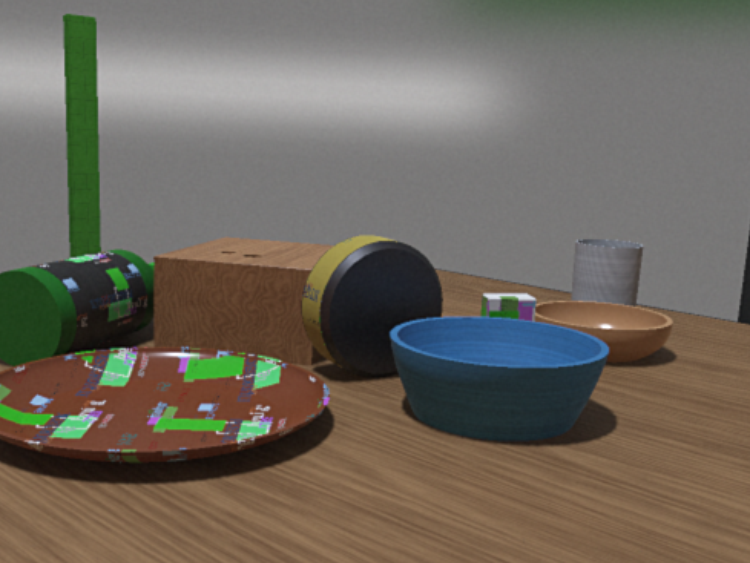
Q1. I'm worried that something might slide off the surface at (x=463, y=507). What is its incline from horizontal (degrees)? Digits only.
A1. 0

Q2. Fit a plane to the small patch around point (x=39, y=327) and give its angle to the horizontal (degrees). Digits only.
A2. 90

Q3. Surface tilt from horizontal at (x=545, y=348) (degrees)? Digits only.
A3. 73

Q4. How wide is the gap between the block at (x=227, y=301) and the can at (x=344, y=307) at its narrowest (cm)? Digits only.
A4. 0.9

